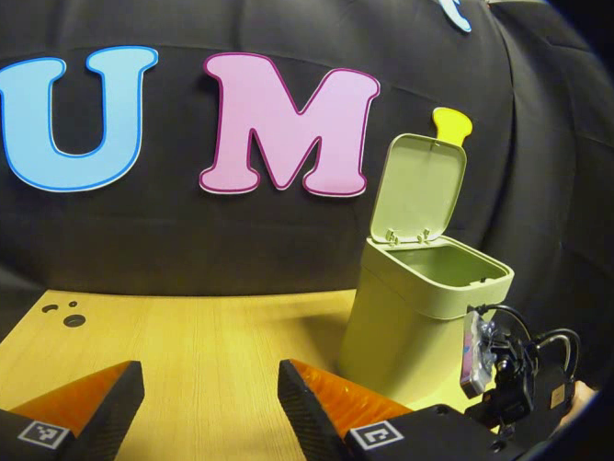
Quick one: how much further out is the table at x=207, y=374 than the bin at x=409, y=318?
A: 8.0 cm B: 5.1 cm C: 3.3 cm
A

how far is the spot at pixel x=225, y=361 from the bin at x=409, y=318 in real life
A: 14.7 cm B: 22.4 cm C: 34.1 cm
C

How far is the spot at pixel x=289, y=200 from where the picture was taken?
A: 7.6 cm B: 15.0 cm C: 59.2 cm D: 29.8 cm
C

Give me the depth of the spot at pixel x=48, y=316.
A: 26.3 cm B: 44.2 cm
B

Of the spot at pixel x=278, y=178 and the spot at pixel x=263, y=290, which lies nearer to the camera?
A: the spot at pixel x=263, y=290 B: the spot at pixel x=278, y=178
B

